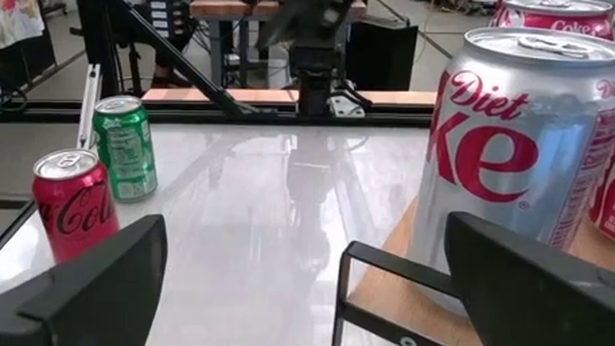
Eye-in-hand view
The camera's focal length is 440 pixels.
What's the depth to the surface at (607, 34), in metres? 0.250 metres.
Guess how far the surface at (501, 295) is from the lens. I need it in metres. 0.089 metres.
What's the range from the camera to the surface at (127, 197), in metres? 0.541 metres.
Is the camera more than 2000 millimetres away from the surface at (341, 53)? No.
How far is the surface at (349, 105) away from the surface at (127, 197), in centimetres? 45.1 centimetres.
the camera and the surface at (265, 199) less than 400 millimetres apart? No.
